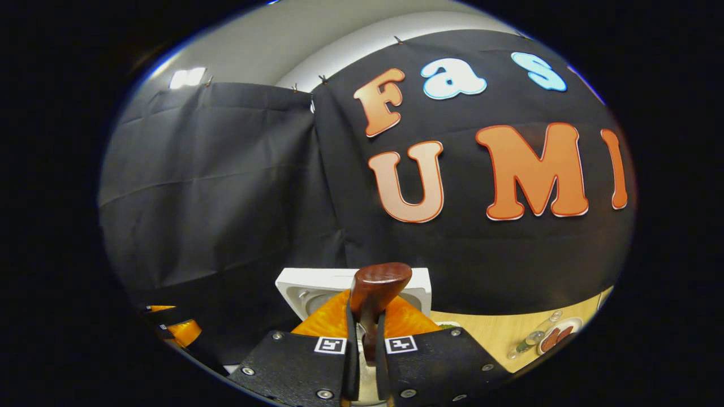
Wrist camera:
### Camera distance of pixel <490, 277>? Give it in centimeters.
Approximately 47.3 centimeters.

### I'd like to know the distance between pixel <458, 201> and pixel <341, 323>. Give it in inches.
Roughly 21.9 inches in a straight line.

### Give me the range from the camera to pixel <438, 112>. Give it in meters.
0.508 meters or so.

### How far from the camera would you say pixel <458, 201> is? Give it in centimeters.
Roughly 52.8 centimeters.

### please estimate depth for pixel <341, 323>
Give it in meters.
0.085 meters or so.

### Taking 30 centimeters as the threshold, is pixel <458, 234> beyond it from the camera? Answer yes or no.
Yes

